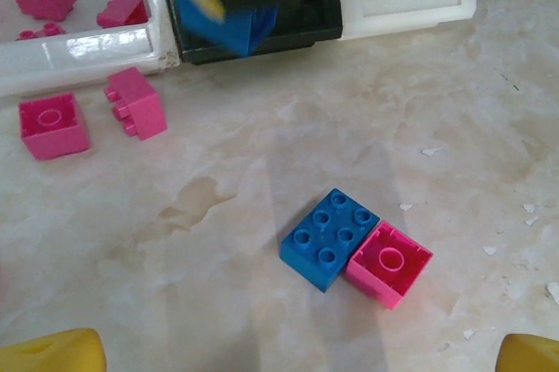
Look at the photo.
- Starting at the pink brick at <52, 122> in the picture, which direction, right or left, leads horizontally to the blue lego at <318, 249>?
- right
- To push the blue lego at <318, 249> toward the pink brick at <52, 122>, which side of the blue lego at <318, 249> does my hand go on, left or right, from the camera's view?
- right
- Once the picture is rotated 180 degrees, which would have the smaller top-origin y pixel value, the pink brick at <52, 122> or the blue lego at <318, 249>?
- the blue lego
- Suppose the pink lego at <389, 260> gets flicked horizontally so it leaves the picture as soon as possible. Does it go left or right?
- right
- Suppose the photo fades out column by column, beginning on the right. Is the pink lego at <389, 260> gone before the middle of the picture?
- yes
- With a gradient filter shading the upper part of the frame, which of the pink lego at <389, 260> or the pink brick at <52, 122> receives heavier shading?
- the pink brick
